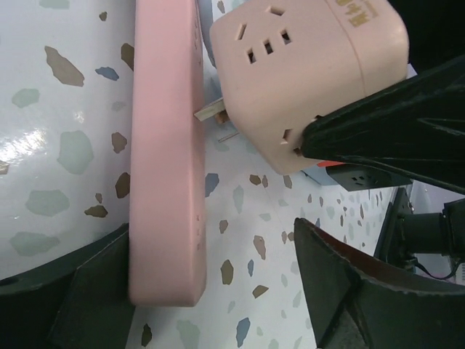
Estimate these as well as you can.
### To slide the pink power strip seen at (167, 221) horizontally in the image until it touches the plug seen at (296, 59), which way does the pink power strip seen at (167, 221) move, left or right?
Right

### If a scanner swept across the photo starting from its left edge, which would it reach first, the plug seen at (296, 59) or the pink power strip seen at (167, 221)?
The pink power strip

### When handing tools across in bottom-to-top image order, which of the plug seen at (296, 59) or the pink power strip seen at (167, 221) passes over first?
The pink power strip

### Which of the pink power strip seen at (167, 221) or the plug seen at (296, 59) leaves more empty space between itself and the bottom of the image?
The plug

